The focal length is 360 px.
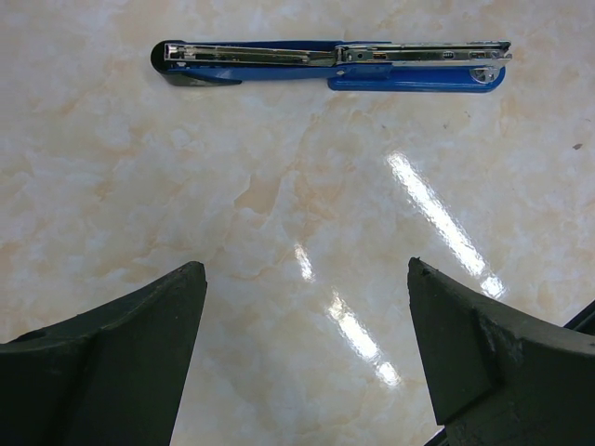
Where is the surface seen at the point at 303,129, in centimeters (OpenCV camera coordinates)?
(0.1, -7.8, 30.2)

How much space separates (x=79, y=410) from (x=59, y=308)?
0.843ft

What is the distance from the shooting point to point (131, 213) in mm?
288

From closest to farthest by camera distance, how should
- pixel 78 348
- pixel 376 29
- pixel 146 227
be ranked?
1. pixel 78 348
2. pixel 146 227
3. pixel 376 29

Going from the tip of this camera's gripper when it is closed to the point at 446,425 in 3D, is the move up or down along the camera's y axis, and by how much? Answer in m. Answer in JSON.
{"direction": "down", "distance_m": 0.040}

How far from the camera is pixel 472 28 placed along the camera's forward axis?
1.043 feet

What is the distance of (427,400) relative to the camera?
294 millimetres

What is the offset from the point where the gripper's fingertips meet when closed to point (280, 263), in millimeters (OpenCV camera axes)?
(-19, 13, 144)

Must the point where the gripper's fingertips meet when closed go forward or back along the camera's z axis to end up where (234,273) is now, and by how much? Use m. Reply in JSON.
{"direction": "forward", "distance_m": 0.141}

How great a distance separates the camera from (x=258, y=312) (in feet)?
0.95

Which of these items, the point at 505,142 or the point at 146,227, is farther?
the point at 505,142

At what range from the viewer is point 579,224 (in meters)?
0.31

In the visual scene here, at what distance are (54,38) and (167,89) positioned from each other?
0.10 meters

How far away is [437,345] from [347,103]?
0.24m

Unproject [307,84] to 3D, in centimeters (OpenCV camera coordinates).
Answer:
(0.4, -11.7, 30.4)

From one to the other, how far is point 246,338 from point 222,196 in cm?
11.5

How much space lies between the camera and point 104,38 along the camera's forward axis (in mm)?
295

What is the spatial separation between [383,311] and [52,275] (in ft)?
0.86

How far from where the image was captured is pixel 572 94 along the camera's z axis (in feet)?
1.05

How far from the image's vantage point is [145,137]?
0.29 meters

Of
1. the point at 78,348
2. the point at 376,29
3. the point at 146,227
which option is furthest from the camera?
the point at 376,29

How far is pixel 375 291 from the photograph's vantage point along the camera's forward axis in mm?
297

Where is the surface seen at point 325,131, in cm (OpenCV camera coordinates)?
(2.0, -7.7, 30.3)

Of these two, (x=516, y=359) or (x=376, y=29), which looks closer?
(x=516, y=359)

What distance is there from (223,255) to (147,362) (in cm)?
19.6

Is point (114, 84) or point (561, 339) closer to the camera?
point (561, 339)

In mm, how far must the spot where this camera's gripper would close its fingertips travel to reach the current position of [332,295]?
152
